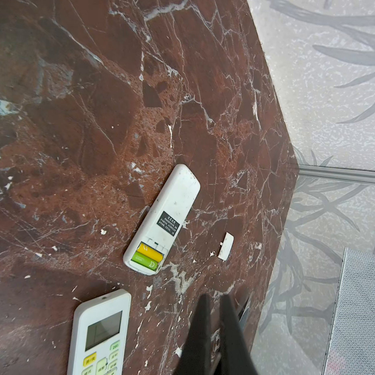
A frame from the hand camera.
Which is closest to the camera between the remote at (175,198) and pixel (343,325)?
The remote at (175,198) is nearer the lens.
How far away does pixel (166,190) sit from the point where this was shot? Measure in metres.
Estimated at 0.272 m.
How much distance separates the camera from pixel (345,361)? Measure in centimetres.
Roughly 49.4 cm from the viewpoint.
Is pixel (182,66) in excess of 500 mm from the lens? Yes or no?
No.
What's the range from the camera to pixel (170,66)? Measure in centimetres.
Maybe 26.4 cm.
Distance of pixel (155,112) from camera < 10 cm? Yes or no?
No.
